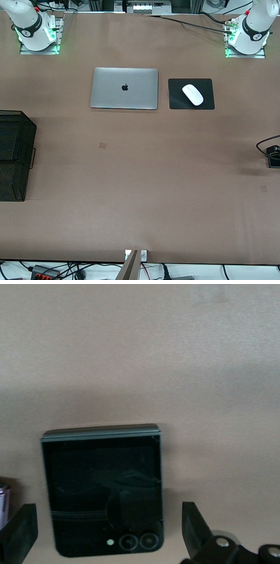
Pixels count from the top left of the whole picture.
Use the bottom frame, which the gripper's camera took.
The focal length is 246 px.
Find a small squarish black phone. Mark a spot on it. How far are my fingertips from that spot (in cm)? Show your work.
Where the fingertips would meet: at (110, 507), depth ~ 16.4 cm
Small squarish black phone: at (103, 491), depth ~ 14.9 cm
Ahead = object depth - fingertip depth = 14.9 - 16.4 = -1.5 cm
Right of the fingertips ~ -0.3 cm
Down from the fingertips ~ -1.5 cm
Total distance = sqrt(ahead**2 + right**2 + down**2) = sqrt((-1.5)**2 + (-0.3)**2 + (-1.5)**2) = 2.1 cm
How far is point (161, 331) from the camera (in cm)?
14.7
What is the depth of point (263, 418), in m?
0.157
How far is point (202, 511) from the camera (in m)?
0.167
